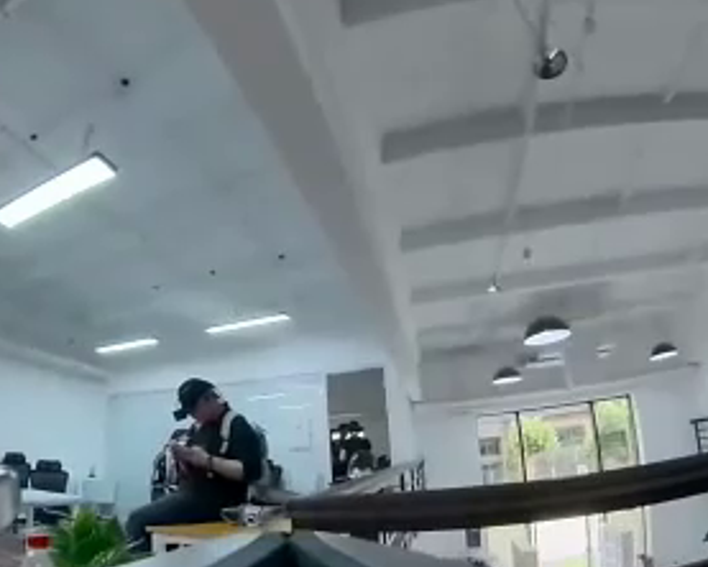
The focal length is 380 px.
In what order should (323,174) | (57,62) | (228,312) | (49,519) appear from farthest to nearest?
1. (228,312)
2. (49,519)
3. (57,62)
4. (323,174)

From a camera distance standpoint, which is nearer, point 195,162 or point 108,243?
point 195,162

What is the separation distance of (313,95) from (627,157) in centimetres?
428.0

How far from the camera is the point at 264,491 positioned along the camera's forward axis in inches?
80.56

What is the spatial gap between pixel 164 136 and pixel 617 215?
513.9 cm

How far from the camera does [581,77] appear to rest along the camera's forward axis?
3.078 m

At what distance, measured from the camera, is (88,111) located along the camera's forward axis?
8.520ft

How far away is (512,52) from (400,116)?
1.062m

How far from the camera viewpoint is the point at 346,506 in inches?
28.63

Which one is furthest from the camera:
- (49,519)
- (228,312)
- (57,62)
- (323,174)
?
(228,312)

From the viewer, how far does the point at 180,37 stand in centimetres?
230.3

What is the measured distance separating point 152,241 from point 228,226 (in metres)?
1.029

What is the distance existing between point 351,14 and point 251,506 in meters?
2.981

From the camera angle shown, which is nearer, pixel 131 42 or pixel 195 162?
pixel 131 42

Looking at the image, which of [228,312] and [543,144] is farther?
[228,312]

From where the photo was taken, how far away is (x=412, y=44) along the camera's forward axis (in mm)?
2755

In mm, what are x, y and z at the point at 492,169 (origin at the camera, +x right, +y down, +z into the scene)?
(1464, -1212, 4092)

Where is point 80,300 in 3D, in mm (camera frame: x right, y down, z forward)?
(-4504, 152, 5437)

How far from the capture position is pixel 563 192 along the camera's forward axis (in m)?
4.506

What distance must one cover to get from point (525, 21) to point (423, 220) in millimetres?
2615

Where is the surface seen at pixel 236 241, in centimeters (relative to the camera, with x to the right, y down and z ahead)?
(-146.2, -55.8, 473.6)

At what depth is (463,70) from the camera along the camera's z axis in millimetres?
3002

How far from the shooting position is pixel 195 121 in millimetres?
3005
